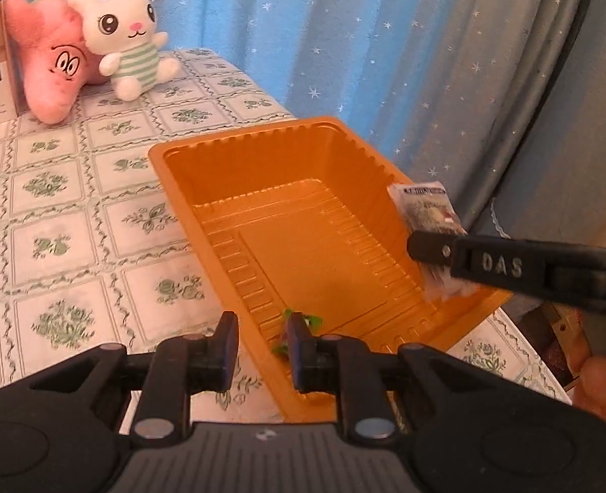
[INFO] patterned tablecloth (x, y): (38, 213)
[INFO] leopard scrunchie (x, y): can't see any leopard scrunchie
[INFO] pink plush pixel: (53, 61)
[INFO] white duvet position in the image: not found
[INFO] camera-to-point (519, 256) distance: 14 cm
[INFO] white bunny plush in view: 1
